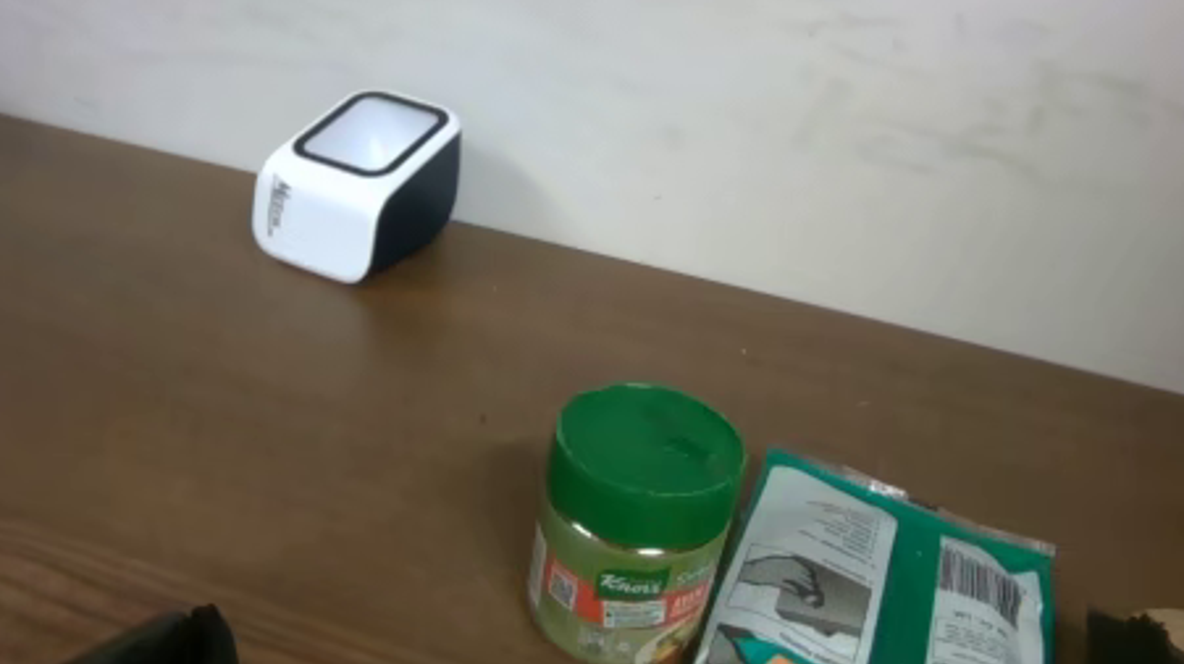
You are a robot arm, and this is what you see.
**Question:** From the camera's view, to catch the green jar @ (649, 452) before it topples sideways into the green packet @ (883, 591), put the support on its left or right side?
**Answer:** right

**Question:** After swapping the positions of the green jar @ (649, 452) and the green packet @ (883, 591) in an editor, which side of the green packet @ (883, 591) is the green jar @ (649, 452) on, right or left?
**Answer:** right

